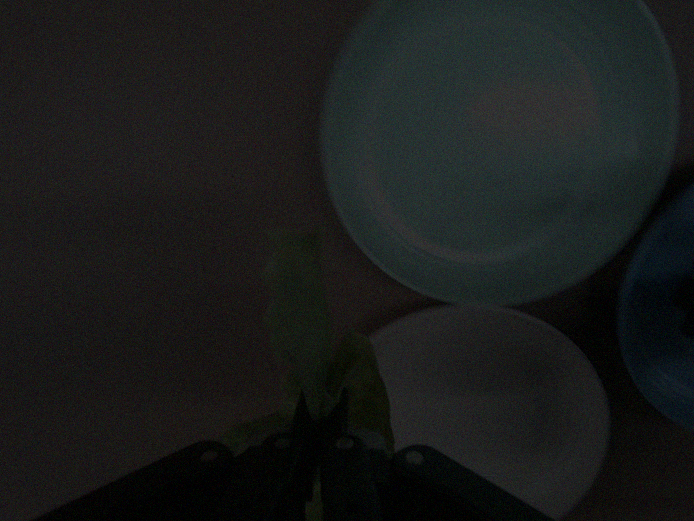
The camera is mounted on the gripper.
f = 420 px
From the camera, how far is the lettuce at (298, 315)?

5.5 inches

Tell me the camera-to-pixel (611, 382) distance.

11.8 inches

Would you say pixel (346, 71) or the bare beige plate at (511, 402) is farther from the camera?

The bare beige plate at (511, 402)

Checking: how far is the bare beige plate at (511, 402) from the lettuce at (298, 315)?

8.9 inches

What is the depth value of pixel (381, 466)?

4.6 inches

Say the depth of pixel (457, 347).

11.5 inches

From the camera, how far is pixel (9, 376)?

12.8 inches

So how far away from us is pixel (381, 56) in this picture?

9.4 inches

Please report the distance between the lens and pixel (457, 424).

12.1 inches

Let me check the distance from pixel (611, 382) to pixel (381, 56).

10.7 inches

